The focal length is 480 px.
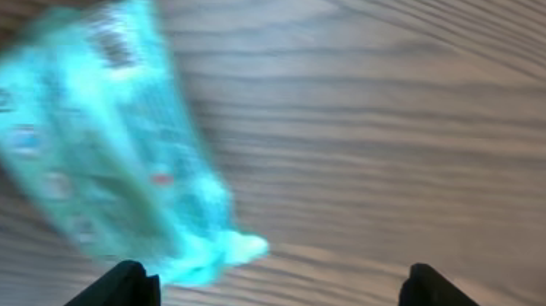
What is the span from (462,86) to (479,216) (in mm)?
78

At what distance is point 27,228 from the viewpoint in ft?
0.676

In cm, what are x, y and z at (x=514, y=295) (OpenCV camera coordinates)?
(14.8, 8.7, 29.7)

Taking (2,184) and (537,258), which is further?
(537,258)

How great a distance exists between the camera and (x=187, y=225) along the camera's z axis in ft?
0.628

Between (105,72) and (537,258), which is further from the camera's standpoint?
(537,258)

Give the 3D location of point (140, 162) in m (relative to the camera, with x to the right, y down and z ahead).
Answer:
(-0.051, 0.003, 0.182)

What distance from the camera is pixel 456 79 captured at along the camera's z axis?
24.6 centimetres

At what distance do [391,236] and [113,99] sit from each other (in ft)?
0.537

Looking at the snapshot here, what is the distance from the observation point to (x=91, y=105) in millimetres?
171

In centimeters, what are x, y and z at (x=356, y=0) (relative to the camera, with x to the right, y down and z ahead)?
(4.0, -7.2, 22.1)

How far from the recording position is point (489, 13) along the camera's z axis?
242mm

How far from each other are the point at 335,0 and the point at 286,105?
0.054 m

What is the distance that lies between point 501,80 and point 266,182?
13.9 cm

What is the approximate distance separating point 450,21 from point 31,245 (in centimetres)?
22.5

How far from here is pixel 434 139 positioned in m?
0.252

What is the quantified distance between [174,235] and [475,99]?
0.562ft

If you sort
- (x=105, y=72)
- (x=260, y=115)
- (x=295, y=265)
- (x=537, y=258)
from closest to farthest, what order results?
1. (x=105, y=72)
2. (x=260, y=115)
3. (x=295, y=265)
4. (x=537, y=258)

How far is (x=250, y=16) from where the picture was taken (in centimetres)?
20.9

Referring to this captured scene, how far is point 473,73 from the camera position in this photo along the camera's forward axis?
24.8 centimetres

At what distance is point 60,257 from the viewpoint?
0.213 metres

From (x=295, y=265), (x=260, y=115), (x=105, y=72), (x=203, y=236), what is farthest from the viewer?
(x=295, y=265)

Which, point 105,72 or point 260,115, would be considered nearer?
point 105,72
